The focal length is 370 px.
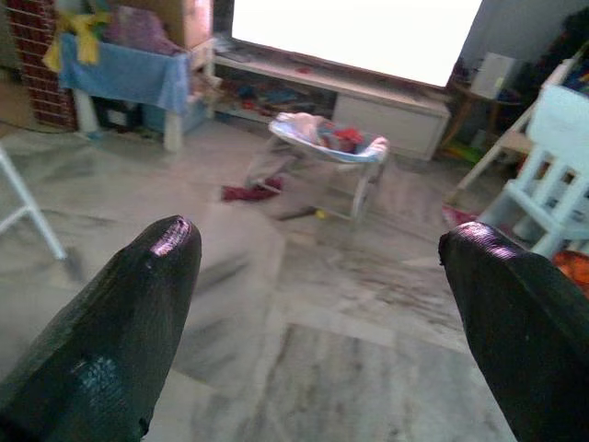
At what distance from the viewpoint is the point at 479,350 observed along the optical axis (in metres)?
0.085

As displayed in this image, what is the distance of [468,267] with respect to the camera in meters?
0.086

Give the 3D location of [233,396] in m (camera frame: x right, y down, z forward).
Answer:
(-0.144, 0.423, 0.886)

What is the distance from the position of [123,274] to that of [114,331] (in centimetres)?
1.1

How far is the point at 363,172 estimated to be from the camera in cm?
131.2

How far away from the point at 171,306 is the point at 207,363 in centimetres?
93.8

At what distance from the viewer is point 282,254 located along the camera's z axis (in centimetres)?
127.3

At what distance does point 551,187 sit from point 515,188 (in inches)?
5.07

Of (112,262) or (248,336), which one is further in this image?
(248,336)

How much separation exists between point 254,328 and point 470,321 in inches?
39.06

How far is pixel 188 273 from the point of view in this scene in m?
0.092

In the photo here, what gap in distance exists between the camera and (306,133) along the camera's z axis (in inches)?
61.35

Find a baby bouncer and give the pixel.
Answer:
[328, 137]

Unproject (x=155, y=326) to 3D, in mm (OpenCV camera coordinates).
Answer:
(-27, 21, 73)

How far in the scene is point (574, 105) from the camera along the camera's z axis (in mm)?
1138

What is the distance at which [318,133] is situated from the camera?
1.667 metres

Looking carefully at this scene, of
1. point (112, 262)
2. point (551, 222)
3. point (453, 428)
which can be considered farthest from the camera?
point (551, 222)

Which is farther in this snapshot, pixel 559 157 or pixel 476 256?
pixel 559 157
